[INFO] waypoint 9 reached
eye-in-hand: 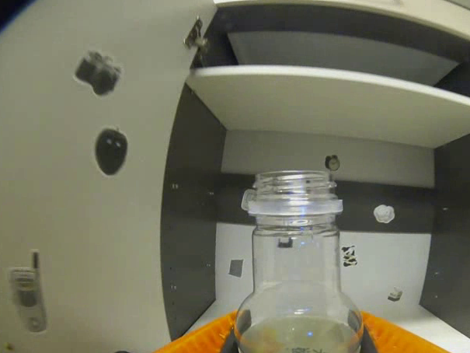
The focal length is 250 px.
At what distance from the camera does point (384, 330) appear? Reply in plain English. The camera is separated from point (384, 330) by 0.088 m.
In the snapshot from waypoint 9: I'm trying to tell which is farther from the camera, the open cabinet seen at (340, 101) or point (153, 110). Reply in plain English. Seen from the camera, of the open cabinet seen at (340, 101) and point (153, 110) the further one is the open cabinet seen at (340, 101).
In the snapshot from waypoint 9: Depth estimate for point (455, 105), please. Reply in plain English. The camera sees point (455, 105) at a depth of 0.241 m.
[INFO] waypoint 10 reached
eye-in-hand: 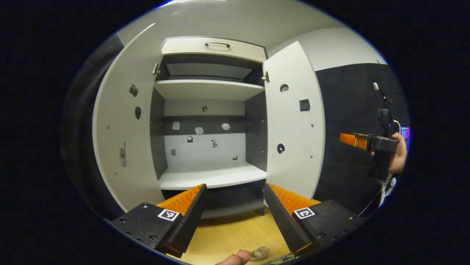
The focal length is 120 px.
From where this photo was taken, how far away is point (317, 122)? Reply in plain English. The depth of point (317, 122) is 0.257 m.
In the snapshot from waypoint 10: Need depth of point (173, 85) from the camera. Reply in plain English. Point (173, 85) lies at roughly 0.376 m from the camera.
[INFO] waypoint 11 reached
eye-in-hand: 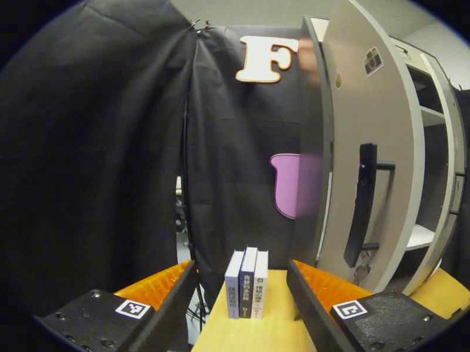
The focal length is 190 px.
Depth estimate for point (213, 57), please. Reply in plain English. The photo places point (213, 57) at a depth of 0.665 m.
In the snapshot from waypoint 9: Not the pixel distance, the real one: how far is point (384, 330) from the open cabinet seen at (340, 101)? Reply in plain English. As the crow flies, point (384, 330) to the open cabinet seen at (340, 101) is 0.339 m.
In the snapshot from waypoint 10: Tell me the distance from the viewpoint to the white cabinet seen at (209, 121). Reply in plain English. The camera sees the white cabinet seen at (209, 121) at a depth of 0.646 m.
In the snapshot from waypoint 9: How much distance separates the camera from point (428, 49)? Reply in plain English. Point (428, 49) has a depth from the camera of 0.301 m.
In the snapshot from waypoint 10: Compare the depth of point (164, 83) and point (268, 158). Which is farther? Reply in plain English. Of the pair point (164, 83) and point (268, 158), the one farther out is point (268, 158).
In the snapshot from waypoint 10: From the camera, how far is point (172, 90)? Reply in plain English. Point (172, 90) lies at roughly 0.430 m from the camera.
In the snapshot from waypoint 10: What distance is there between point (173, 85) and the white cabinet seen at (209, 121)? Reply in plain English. As the crow flies, point (173, 85) to the white cabinet seen at (209, 121) is 0.319 m.
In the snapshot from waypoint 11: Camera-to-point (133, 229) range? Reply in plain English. The depth of point (133, 229) is 0.499 m.
